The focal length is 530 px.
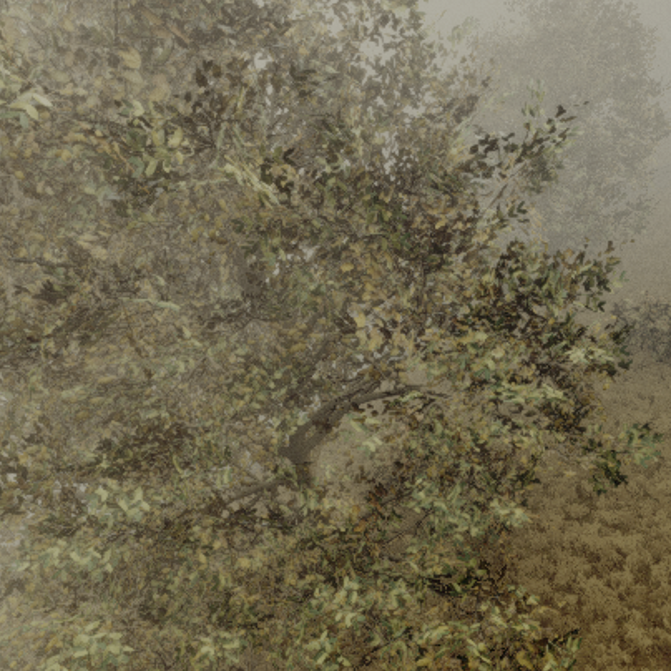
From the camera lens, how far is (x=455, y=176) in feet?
19.9

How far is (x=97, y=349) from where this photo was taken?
7.21 m

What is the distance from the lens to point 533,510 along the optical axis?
14920mm

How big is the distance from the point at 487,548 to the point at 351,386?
6.19 metres

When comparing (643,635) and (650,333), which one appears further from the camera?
(650,333)

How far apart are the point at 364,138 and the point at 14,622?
10.7 meters

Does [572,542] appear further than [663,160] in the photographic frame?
No

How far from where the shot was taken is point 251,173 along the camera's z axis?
15.7 feet

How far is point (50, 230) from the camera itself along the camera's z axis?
659 centimetres

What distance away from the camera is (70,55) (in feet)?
19.1

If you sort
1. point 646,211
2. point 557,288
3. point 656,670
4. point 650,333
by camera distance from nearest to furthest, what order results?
1. point 557,288
2. point 656,670
3. point 650,333
4. point 646,211

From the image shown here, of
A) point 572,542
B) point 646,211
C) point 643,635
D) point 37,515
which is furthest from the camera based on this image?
point 646,211

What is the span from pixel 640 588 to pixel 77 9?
14.5 meters

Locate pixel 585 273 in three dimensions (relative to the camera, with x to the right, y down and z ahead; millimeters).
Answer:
(3861, -973, 7955)

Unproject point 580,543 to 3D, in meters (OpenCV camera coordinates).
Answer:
(6.17, 5.20, 13.23)

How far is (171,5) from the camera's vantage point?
5.99 meters

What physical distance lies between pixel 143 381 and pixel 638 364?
1816 cm

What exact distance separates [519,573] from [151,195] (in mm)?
12286

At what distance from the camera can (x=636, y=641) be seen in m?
10.7

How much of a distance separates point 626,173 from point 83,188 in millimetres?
25794

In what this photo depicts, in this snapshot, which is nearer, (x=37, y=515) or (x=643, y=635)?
(x=37, y=515)

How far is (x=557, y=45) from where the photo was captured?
20766mm
